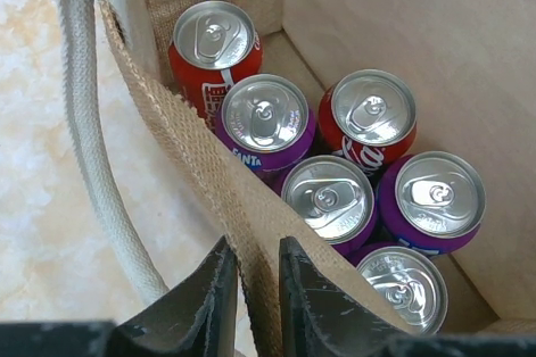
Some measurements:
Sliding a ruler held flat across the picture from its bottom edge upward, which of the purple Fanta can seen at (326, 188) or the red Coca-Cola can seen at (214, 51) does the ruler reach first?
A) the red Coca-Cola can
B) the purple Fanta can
B
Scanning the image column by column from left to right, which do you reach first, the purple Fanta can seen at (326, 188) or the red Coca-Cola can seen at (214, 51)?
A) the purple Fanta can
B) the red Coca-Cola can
B
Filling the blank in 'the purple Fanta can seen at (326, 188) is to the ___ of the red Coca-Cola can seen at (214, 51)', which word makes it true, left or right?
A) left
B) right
B
